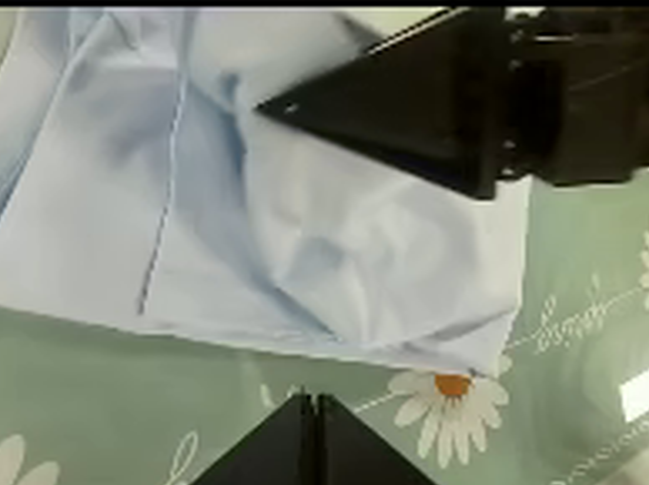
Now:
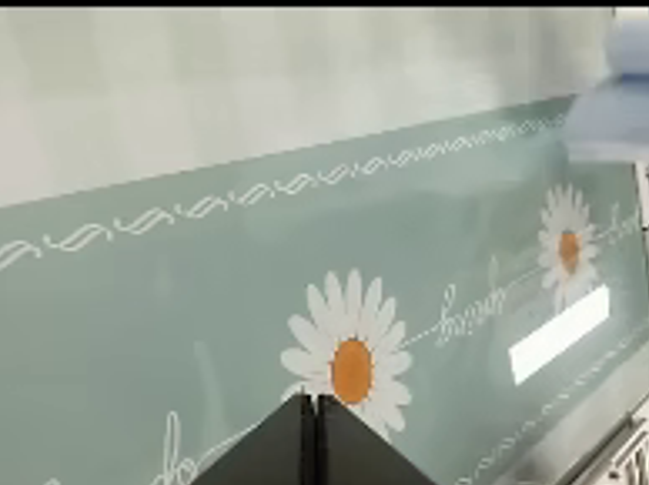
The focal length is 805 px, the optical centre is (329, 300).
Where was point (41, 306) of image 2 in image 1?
[189, 286]
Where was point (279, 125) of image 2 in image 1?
hidden
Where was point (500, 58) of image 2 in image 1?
hidden
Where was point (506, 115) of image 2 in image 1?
hidden
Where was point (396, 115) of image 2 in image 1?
hidden
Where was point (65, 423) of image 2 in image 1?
[203, 387]
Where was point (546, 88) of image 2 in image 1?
out of view
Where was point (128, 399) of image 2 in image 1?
[255, 372]
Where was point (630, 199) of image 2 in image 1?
out of view
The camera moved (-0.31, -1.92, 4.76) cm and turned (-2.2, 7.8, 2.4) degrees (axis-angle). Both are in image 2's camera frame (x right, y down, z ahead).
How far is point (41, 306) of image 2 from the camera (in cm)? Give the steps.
Match in image 1: (189, 286)
Lens distortion: small
Corrected for the turn = (189, 286) rotated by (2.2, -7.8, -2.4) degrees = (71, 262)
Parallax in y = 262 − 306 = -44 px
Pixels from centre = 262 − 300 = -38 px
Depth = (focal length × move down − pixels from centre × move ahead) ÷ parallax = (805 × (-1.92) − (-38) × 4.76) ÷ (-44) = (-1545.6 − (-180.88)) ÷ (-44) = -1364.72 ÷ (-44) = 31.0 cm
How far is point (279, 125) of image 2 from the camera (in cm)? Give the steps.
Match in image 1: hidden, so can't triangulate
Depth by eye ≈ 41.8 cm
